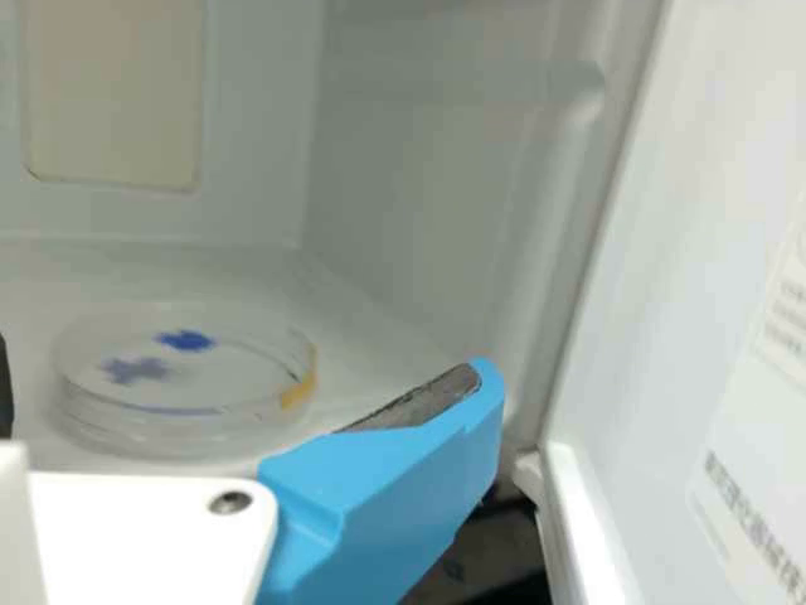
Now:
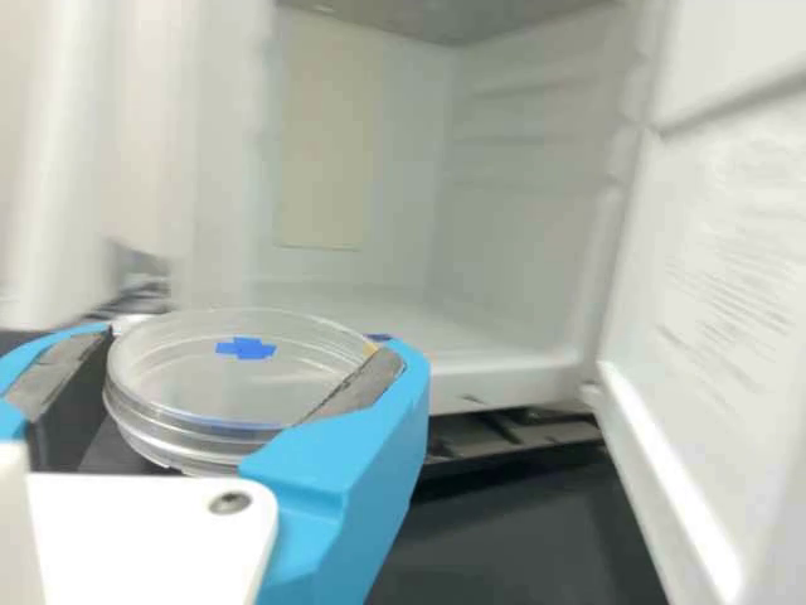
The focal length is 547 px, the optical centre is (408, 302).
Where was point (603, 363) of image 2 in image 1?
[553, 444]
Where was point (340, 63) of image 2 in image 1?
out of view
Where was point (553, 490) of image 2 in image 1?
out of view
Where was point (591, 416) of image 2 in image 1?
[527, 505]
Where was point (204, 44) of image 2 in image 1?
out of view
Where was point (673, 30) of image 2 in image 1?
out of view
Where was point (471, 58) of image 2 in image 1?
out of view
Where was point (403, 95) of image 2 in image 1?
out of view
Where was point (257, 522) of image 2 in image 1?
on the gripper
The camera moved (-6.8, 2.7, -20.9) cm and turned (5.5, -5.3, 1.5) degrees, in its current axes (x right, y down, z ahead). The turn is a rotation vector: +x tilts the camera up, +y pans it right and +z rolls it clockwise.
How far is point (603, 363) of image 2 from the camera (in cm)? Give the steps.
Same point in image 1: (553, 444)
Lens distortion: small
With the camera's turn undone = (553, 444) rotated by (-5.5, 5.3, -1.5) degrees = (619, 502)
Shift in y = 502 - 363 = 139 px
Pixels from centre = 502 - 302 = 200 px
Depth = (focal length × move down - pixels from centre × move ahead) / shift = (547 × 2.7 - 200 × (-20.9)) / 139 = (1476.9 - (-4180)) / 139 = 5656.9 / 139 = 40.7 cm
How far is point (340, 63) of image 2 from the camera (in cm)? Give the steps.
Same point in image 1: out of view, so can't triangulate
Depth ≈ 57.9 cm
